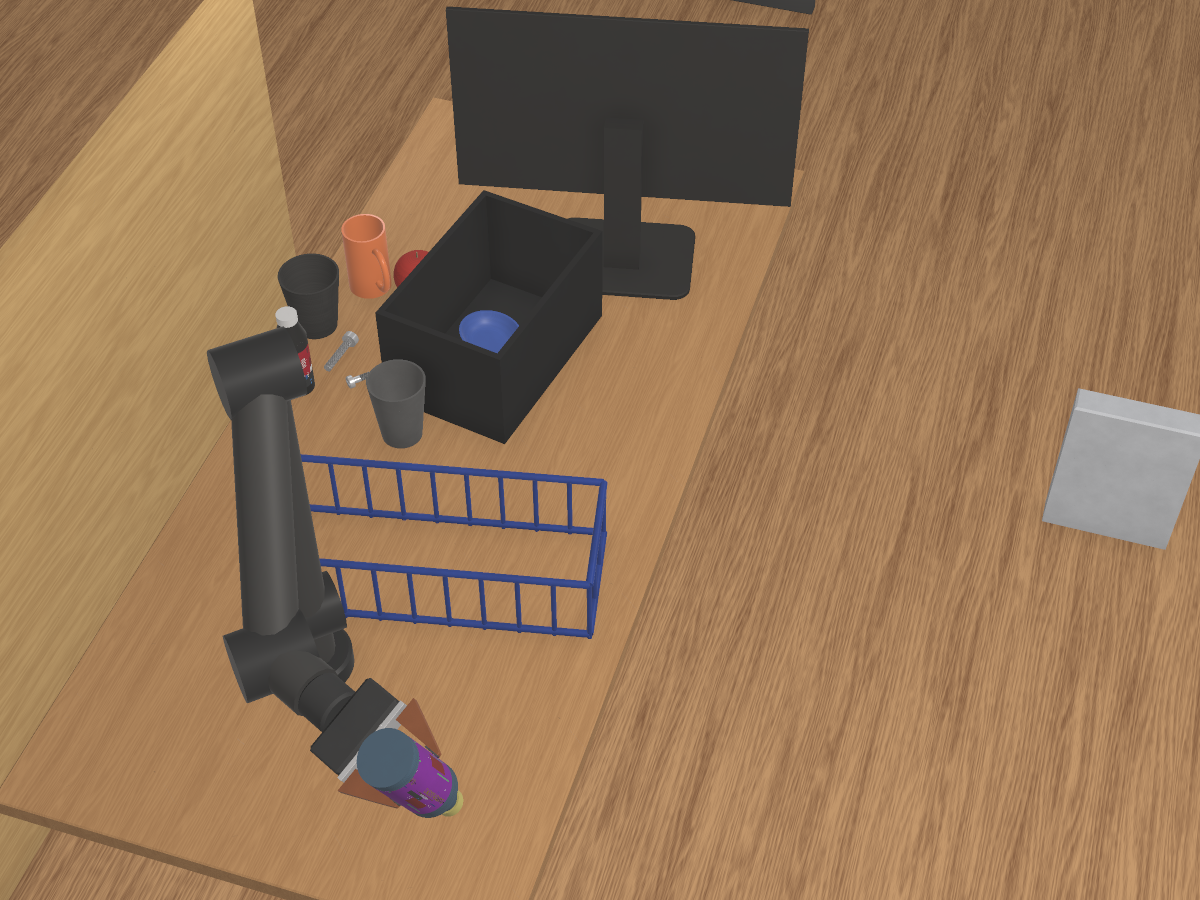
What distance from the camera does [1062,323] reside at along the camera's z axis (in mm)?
3874

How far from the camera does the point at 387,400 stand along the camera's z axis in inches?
95.91

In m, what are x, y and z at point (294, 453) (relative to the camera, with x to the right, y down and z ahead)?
(-0.335, 0.004, 1.945)

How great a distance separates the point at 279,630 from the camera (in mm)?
1835

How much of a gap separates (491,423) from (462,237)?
0.978ft

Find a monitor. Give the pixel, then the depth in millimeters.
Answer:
(628, 121), 2576 millimeters

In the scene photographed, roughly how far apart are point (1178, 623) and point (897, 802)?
2.260 ft

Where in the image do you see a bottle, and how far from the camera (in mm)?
(409, 774), 1670 mm

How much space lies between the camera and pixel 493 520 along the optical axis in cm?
241.9

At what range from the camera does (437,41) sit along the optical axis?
4577 millimetres

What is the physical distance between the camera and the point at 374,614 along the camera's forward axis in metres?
2.31

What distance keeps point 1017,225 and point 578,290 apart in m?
1.84

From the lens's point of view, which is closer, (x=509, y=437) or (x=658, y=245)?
(x=509, y=437)

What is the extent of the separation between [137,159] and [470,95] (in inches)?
23.08

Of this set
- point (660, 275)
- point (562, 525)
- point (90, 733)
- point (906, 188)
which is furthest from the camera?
point (906, 188)

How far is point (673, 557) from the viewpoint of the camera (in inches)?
135.25

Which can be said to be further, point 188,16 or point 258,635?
point 188,16

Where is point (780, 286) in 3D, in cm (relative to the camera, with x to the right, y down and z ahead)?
(40.3, -36.5, 395.4)

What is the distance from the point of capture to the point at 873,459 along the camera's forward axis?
11.833ft
